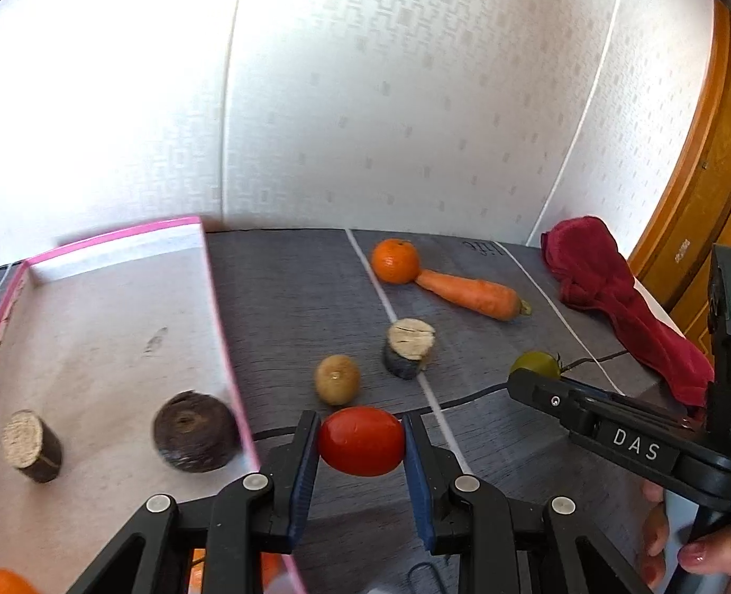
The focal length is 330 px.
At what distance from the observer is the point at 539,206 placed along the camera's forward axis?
382mm

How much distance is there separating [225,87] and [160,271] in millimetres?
160

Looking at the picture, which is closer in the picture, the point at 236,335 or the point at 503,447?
the point at 503,447

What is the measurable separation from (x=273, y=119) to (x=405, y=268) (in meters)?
0.168

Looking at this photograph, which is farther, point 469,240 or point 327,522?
point 469,240

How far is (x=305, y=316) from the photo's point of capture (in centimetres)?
22.4

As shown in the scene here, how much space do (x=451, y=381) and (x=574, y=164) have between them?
1.171 feet

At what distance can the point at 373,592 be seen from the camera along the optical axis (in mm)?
99

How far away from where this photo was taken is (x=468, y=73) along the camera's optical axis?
0.805ft

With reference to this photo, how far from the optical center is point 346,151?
27.5 cm

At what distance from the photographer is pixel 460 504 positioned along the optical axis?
66 mm

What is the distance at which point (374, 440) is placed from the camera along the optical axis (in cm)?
9.9

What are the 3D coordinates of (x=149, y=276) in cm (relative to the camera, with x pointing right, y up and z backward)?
(-17.3, 2.2, -22.1)

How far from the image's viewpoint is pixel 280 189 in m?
0.281

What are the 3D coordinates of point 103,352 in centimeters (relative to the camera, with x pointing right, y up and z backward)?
(-17.2, -3.0, -16.1)

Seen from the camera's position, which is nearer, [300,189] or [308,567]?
[308,567]

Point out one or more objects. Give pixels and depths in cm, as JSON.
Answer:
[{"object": "pink-rimmed tray", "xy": [115, 363], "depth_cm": 15.7}, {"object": "red tomato", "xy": [361, 441], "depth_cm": 9.8}]

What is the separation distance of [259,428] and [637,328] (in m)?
0.403
